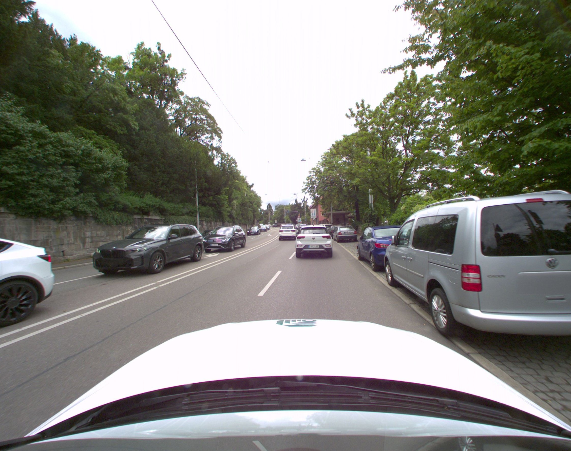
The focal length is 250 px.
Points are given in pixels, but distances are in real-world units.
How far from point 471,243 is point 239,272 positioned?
6860 millimetres

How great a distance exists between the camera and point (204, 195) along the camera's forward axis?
98.4 ft

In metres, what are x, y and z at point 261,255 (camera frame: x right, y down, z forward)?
(-1.24, 1.56, 12.83)

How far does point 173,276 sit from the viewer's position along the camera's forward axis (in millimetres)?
8005

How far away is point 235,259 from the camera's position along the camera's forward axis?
11.6 m

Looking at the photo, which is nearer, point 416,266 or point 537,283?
point 537,283

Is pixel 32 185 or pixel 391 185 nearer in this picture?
pixel 32 185

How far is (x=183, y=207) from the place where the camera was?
957 inches

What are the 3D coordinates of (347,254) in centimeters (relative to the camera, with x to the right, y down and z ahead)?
(326, 148, 1274)

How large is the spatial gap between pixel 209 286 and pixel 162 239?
3.84 m

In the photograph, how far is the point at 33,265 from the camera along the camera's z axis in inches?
178

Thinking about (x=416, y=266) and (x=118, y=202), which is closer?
(x=416, y=266)

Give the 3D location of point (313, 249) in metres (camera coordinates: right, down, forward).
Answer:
(1.24, 1.06, 10.80)

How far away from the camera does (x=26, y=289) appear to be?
4.38m

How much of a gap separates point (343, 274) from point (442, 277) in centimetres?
441

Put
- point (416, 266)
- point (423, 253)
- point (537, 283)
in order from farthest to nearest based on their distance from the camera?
point (416, 266) → point (423, 253) → point (537, 283)

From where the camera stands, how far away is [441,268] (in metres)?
3.25

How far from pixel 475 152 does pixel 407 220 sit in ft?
9.54

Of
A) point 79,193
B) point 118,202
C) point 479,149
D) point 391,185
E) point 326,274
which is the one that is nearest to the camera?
point 479,149

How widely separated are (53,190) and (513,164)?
58.2ft

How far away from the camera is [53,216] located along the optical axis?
38.5 ft

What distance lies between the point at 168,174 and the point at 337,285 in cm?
1921

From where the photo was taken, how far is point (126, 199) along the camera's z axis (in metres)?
16.2
